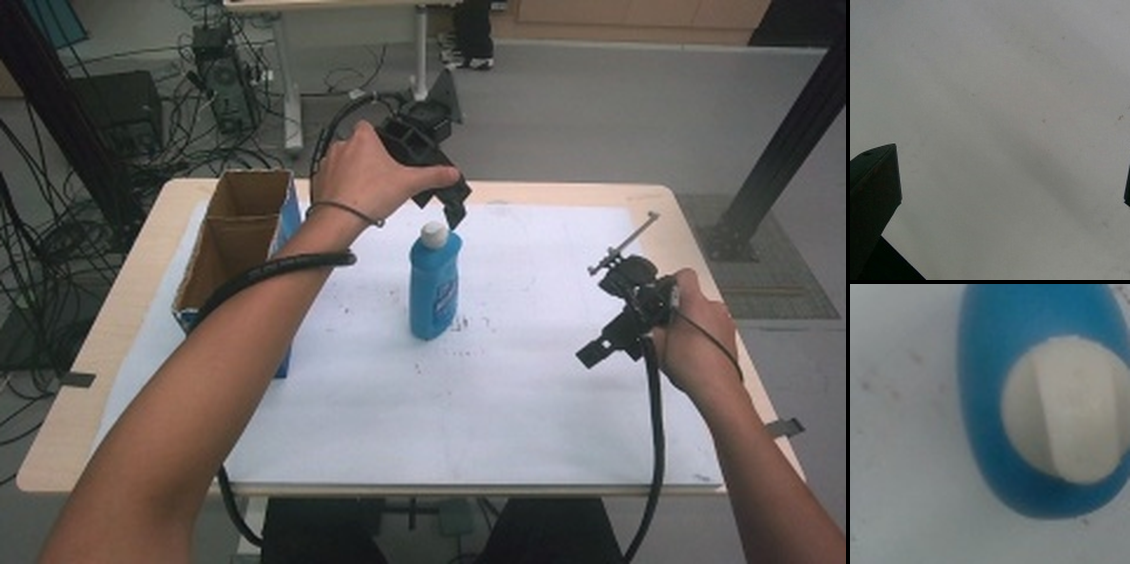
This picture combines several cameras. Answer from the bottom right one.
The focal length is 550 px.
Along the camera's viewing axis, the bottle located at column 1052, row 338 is 141 millimetres out.
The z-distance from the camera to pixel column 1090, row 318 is 148 millimetres.
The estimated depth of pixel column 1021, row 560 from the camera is 329 millimetres.
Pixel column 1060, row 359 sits 126 millimetres from the camera.
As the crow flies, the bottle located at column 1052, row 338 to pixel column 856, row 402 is 196 millimetres.
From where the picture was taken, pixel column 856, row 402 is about 315 millimetres away.
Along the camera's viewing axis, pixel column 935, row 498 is 322 millimetres out.
